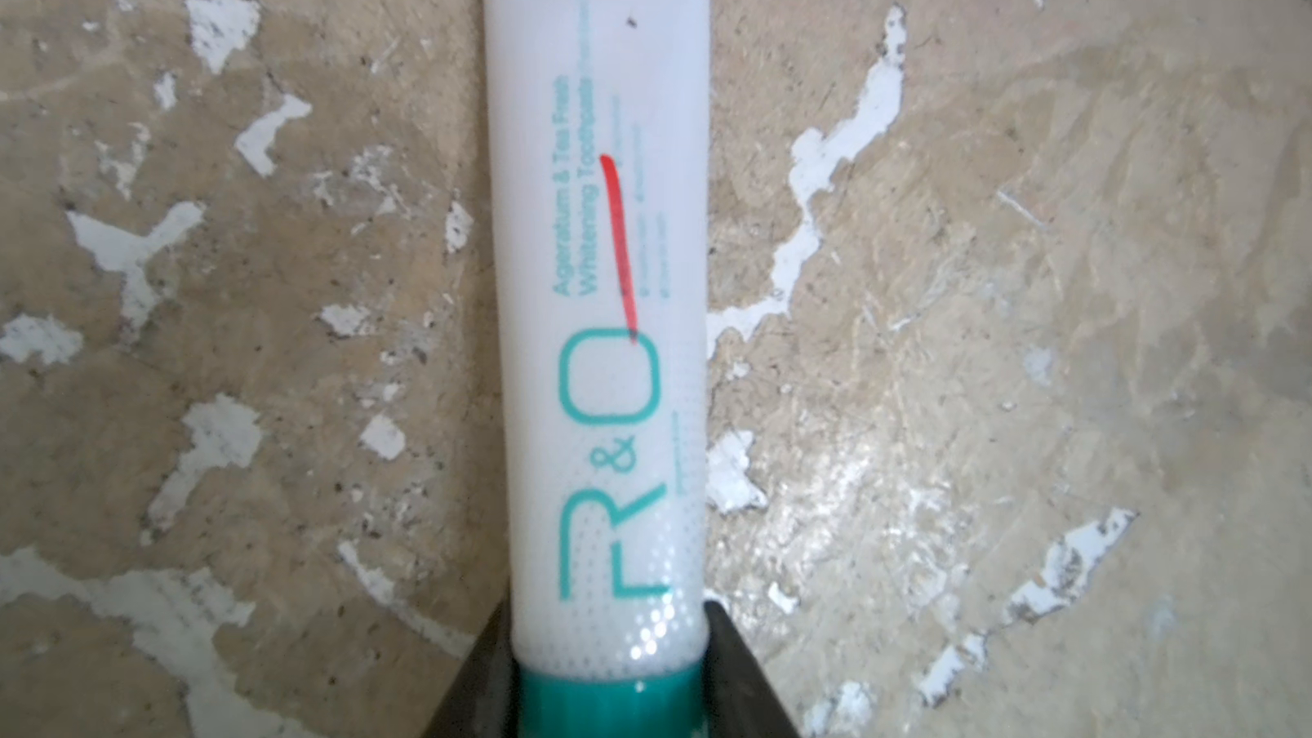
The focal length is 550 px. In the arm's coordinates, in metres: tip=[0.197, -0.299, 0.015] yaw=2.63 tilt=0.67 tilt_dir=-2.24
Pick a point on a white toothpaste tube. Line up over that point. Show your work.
White toothpaste tube: at (639, 226)
Spot straight below the gripper: (616, 636)
Error right in the picture ≈ 0.002 m
Error up in the picture ≈ 0.064 m
Picture right, in the arm's axes = (cos(yaw), sin(yaw)) = (cos(2.63), sin(2.63)) = (-0.872, 0.490)
Picture up, in the arm's axes = (-sin(yaw), cos(yaw)) = (-0.490, -0.872)
Move = error right × picture right + error up × picture up = 0.002 × (-0.872, 0.490) + 0.064 × (-0.490, -0.872) = (-0.033, -0.055) m
New position = tip + move = (0.197, -0.299) + (-0.033, -0.055) = (0.164, -0.354) m
Length of the move = √((-0.033)² + (-0.055)²) = 0.064 m
Lined up before moving (within 0.02 m)? 0.064 ≥ 0.02, so no
